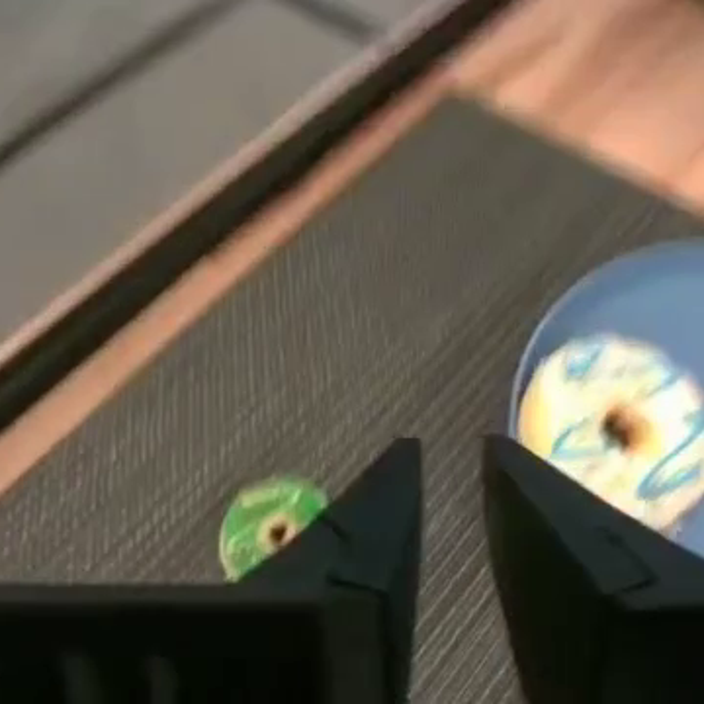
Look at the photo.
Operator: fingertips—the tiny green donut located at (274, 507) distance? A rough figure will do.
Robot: 18 centimetres
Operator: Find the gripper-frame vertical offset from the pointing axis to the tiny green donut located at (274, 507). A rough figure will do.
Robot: 10 centimetres down
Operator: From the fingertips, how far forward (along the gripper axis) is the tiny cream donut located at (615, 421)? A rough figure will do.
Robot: 14 centimetres
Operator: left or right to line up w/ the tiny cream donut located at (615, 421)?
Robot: right
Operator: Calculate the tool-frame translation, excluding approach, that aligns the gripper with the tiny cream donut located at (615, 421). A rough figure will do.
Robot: 8 centimetres to the right, 6 centimetres down
